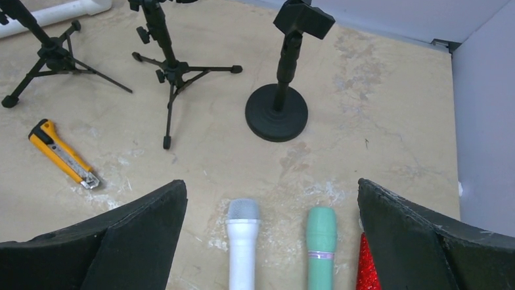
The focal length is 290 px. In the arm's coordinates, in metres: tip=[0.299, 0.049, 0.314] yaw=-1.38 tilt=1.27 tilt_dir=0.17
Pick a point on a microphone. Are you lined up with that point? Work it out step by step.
Microphone: at (242, 222)
Spot straight below the gripper: (257, 242)
Gap right in the image ≈ -0.021 m
Gap up in the image ≈ 0.022 m
Image right, in the arm's axes = (cos(yaw), sin(yaw)) = (cos(-1.38), sin(-1.38)) = (0.190, -0.982)
Image up, in the arm's axes = (-sin(yaw), cos(yaw)) = (0.982, 0.190)
Move = gap right × image right + gap up × image up = -0.021 × (0.190, -0.982) + 0.022 × (0.982, 0.190) = (0.018, 0.025) m
Goal = tip + move = (0.299, 0.049) + (0.018, 0.025) = (0.317, 0.074) m
Length of the move = √(0.018² + 0.025²) = 0.031 m
Lined up (within 0.02 m)? 0.031 ≥ 0.02, so no
